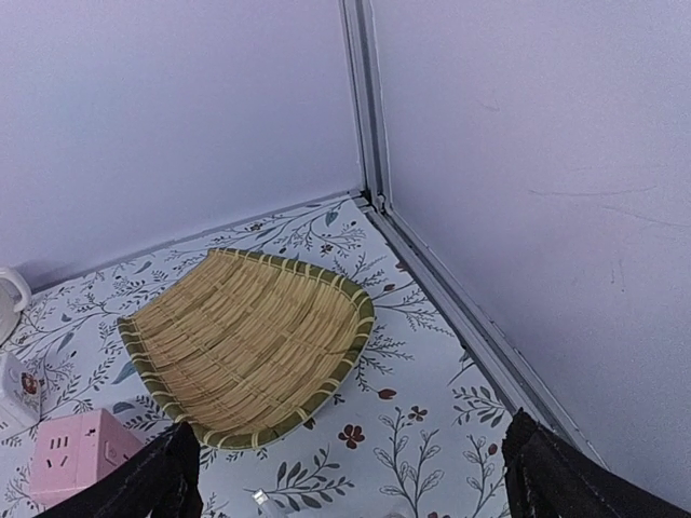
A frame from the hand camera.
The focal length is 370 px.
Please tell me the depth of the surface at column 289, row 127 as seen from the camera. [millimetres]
451
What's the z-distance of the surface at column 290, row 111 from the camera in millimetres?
439
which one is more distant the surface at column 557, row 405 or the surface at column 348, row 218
surface at column 348, row 218
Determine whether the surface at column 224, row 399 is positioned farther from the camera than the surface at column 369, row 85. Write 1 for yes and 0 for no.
0
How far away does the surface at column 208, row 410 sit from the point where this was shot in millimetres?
221
